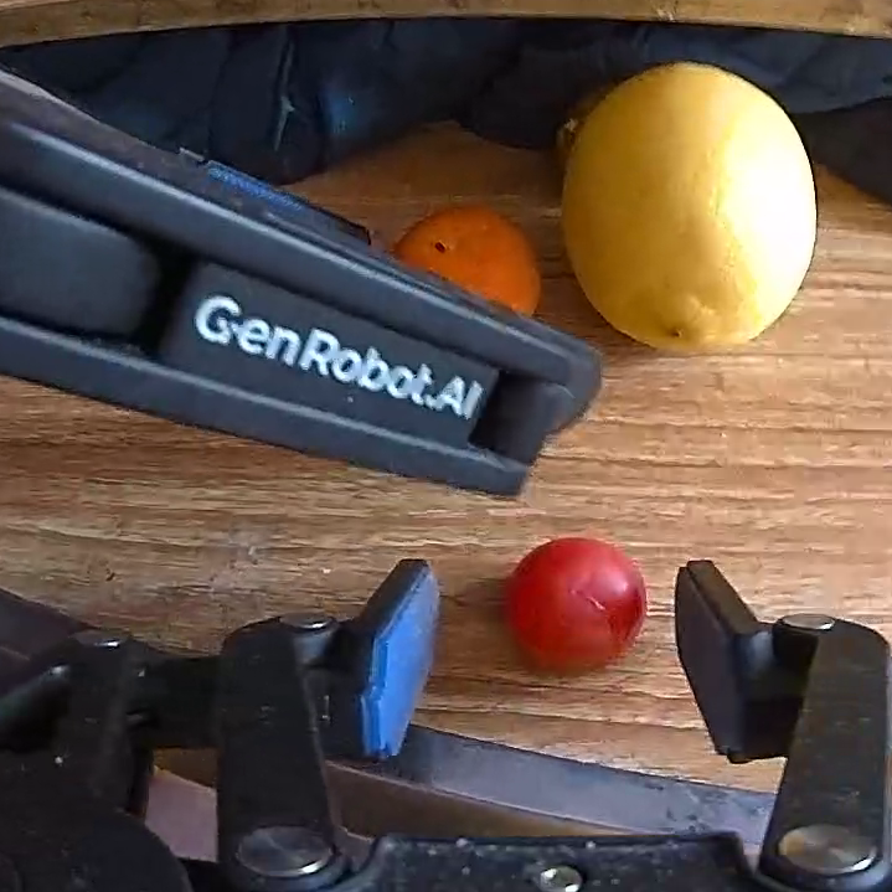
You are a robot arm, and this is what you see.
> A case fits the lemon snugly. Would there be room to spare if the small red tomato at <576, 602> were put in it instead?
yes
> If someone wrote a minus sign in front of their answer for the length of the small red tomato at <576, 602> minus the length of the lemon, did they err?
no
> If this photo were flipped top-to-bottom, on which side of centre would the lemon be: left or right?
right
> Suppose the lemon moved straight down the image without any sideways drift. Would it end up in the right half of the frame?
yes
